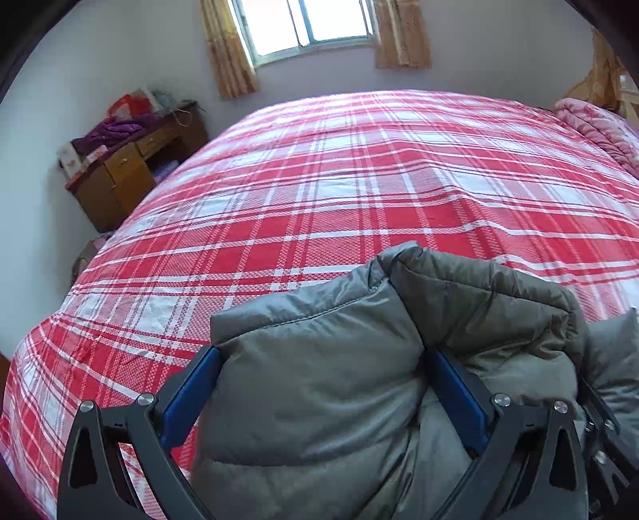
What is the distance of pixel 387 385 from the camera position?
3.55 inches

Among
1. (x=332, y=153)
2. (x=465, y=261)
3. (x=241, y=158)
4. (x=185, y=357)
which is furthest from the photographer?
(x=241, y=158)

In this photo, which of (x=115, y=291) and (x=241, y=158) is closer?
(x=115, y=291)

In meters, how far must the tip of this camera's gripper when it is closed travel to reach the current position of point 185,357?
0.111

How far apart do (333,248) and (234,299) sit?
89mm

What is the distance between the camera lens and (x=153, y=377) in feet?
0.499

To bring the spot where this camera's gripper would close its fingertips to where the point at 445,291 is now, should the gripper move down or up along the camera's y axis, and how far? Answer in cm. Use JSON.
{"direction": "up", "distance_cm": 2.9}

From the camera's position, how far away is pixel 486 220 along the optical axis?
18.0 cm

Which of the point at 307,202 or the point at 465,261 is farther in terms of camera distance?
the point at 307,202

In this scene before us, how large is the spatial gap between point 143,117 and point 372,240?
1810 mm

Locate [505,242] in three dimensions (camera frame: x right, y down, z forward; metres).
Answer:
(0.150, -0.028, 0.159)

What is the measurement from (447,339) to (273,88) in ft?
6.680

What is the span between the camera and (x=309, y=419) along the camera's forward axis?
8.1 cm

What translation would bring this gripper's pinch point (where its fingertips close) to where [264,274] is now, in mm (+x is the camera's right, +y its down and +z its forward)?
(-45, -37, 67)

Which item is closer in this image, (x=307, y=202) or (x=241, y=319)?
(x=241, y=319)

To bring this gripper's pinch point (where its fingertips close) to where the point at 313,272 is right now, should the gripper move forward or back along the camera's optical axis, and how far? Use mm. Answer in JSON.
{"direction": "forward", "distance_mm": 58}

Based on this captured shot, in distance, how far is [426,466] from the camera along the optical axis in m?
0.065

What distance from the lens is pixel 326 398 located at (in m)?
0.085

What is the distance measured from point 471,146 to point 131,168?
1.636 metres

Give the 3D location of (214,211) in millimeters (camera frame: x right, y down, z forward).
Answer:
(-133, -82, 281)

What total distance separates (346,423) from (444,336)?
5.7 cm

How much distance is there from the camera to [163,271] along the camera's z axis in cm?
22.7

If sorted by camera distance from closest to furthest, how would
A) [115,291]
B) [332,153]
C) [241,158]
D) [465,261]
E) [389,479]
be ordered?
[389,479] < [465,261] < [115,291] < [332,153] < [241,158]

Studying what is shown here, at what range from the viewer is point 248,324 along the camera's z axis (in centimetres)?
10.2

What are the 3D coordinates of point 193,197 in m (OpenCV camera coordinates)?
(-0.194, -0.121, 0.328)

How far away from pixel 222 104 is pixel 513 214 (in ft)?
7.116

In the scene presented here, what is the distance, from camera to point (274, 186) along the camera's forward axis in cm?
29.0
